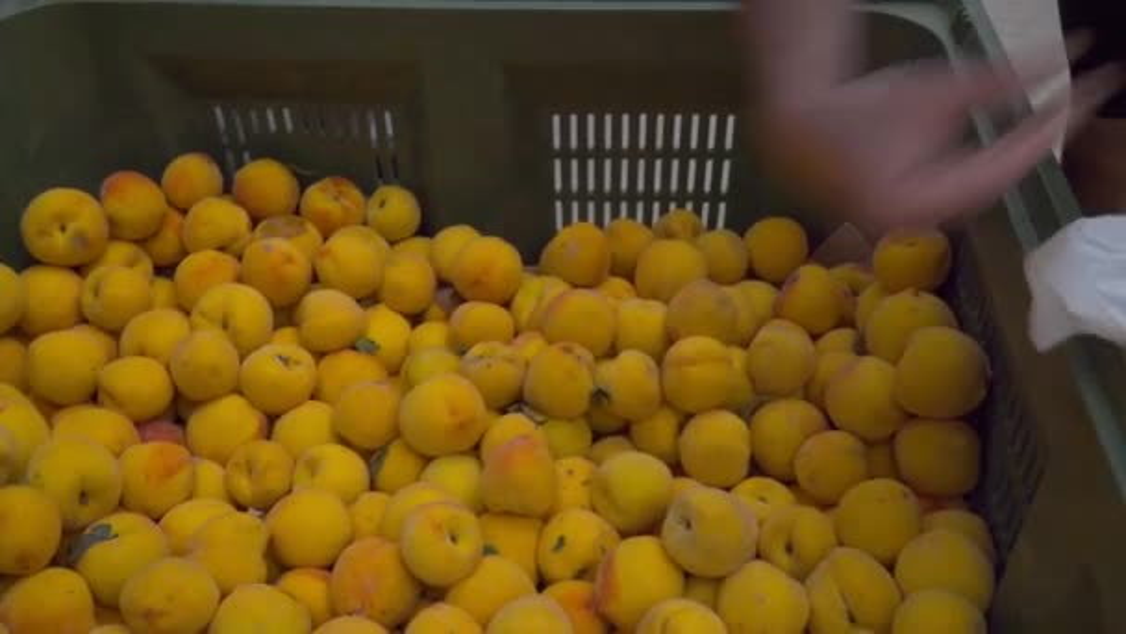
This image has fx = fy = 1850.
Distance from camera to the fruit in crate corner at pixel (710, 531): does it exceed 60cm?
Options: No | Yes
Yes
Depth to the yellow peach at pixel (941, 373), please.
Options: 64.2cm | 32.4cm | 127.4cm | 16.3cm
127.4cm
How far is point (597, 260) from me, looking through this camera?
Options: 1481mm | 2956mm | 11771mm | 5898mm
1481mm
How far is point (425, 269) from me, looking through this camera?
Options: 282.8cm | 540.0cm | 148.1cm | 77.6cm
148.1cm
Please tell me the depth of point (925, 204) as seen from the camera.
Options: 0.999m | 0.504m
0.999m
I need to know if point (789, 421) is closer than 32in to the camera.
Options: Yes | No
No
